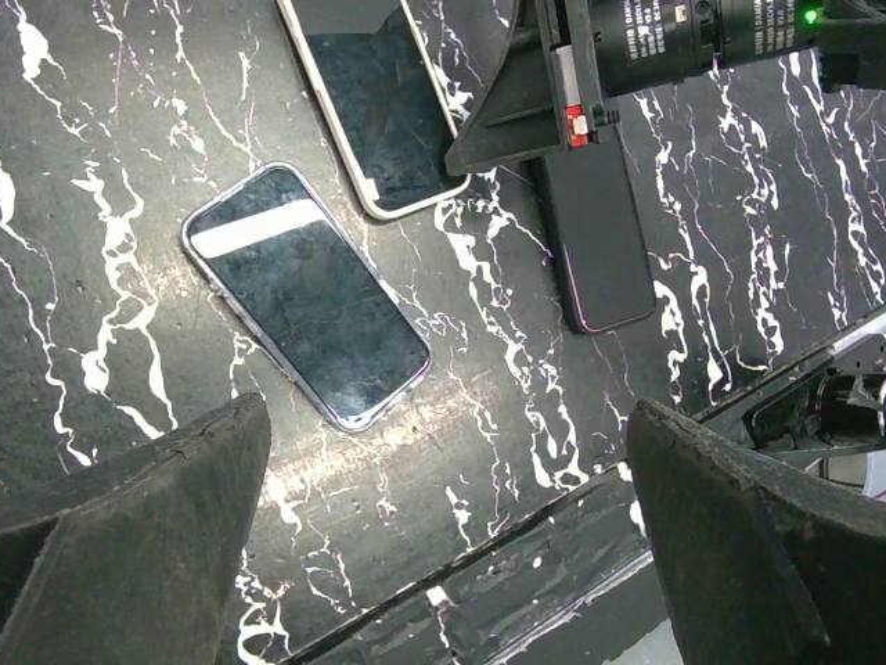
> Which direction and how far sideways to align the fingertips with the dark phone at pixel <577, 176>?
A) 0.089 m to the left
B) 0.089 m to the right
B)
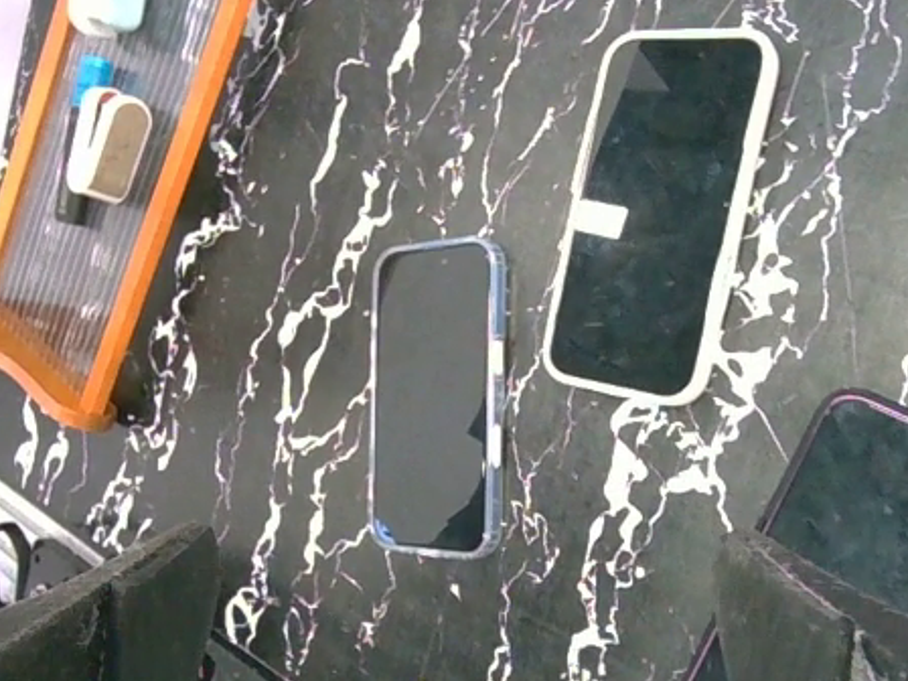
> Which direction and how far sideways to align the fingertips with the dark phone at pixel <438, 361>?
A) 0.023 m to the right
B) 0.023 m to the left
B)
